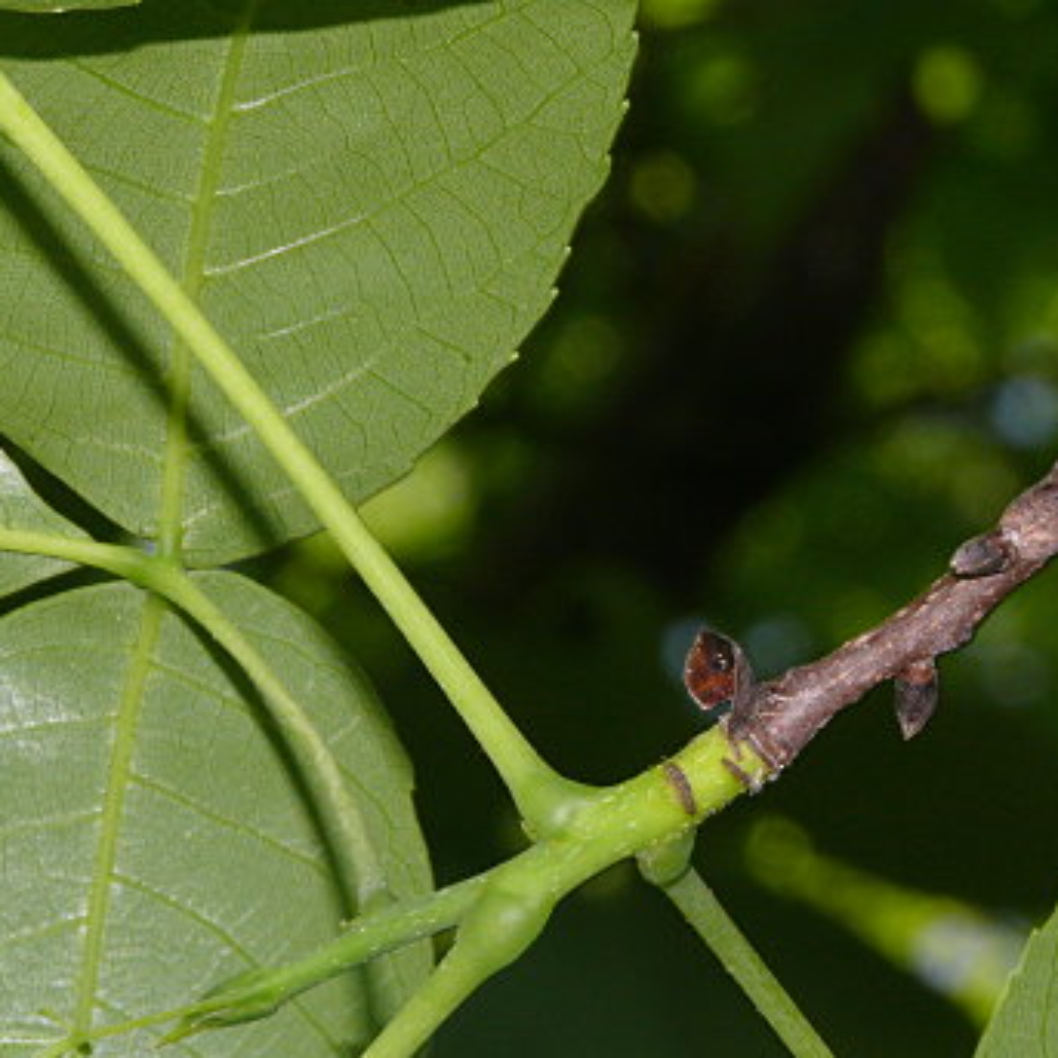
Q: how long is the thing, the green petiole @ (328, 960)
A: The longest measurement of the green petiole @ (328, 960) is around 1.2in.
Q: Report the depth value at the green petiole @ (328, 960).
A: The depth of the green petiole @ (328, 960) is 11.5in.
